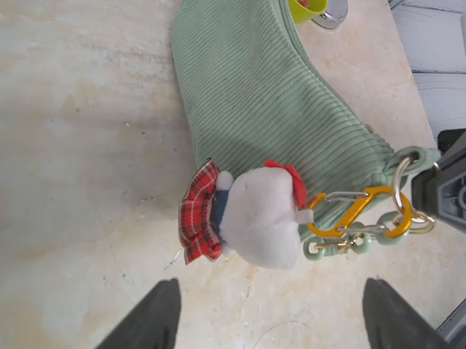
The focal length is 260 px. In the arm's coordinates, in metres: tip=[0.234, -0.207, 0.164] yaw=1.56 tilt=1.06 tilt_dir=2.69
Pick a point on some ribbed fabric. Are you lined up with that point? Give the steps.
Ribbed fabric: pixel (264, 109)
Where the gripper would land if lowered straight down: (147, 277)
Gap right in the picture ≈ 0.030 m
Gap up in the picture ≈ 0.098 m
Picture right, in the arm's axes = (cos(yaw), sin(yaw)) = (cos(1.56), sin(1.56)) = (0.011, 1.000)
Picture up, in the arm's axes = (-sin(yaw), cos(yaw)) = (-1.000, 0.011)
Move = gap right × picture right + gap up × picture up = 0.030 × (0.011, 1.000) + 0.098 × (-1.000, 0.011) = (-0.098, 0.031) m
Goal = tip + move = (0.234, -0.207) + (-0.098, 0.031) = (0.136, -0.176) m
Distance to move = √((-0.098)² + 0.031²) = 0.103 m
Lined up (within 0.02 m)? 0.103 ≥ 0.02, so no
